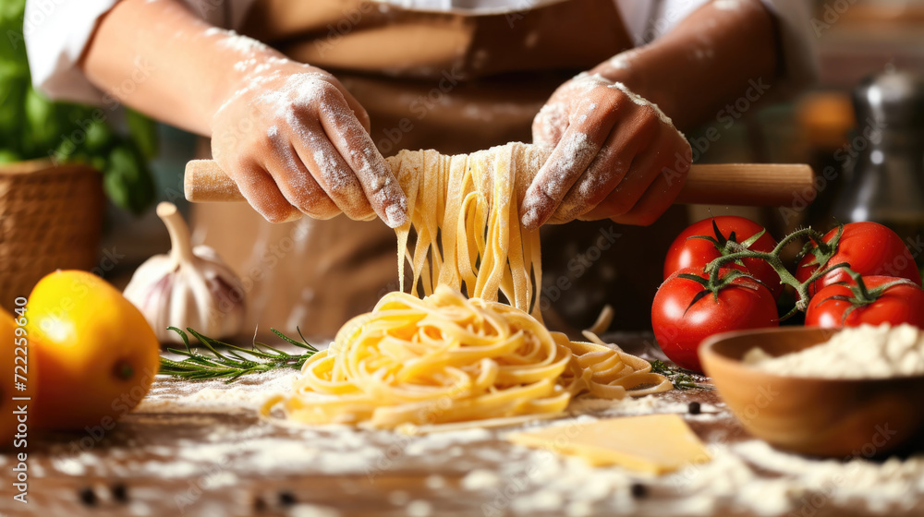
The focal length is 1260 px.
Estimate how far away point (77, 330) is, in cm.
56.9
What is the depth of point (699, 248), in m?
0.73
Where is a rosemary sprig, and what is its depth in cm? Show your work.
Location: (231, 358)
Endpoints: (161, 362), (316, 351)
Size in pixels = √((316 − 161)² + (362 − 351)²) = 155 px
Actual size ≈ 8.8 cm
Depth = focal length × actual size ÷ size in pixels = 1260 × 8.8 ÷ 155 = 71.5 cm
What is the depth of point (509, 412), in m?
0.60
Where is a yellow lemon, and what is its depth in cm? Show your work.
Location: (88, 352)
Endpoints: (75, 270), (101, 437)
Size in pixels = √((101 − 75)² + (437 − 270)²) = 169 px
Actual size ≈ 7.7 cm
Depth = focal length × actual size ÷ size in pixels = 1260 × 7.7 ÷ 169 = 57.4 cm
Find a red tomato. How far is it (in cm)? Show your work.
Location: (706, 314)
Endpoints: (652, 326), (772, 298)
Size in pixels = √((772 − 652)² + (326 − 298)²) = 123 px
Actual size ≈ 6.6 cm
Depth = focal length × actual size ÷ size in pixels = 1260 × 6.6 ÷ 123 = 67.6 cm
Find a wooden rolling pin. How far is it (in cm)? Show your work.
Location: (692, 192)
Endpoints: (184, 183), (812, 183)
Size in pixels = 812 − 184 = 628 px
Actual size ≈ 35.2 cm
Depth = focal length × actual size ÷ size in pixels = 1260 × 35.2 ÷ 628 = 70.6 cm
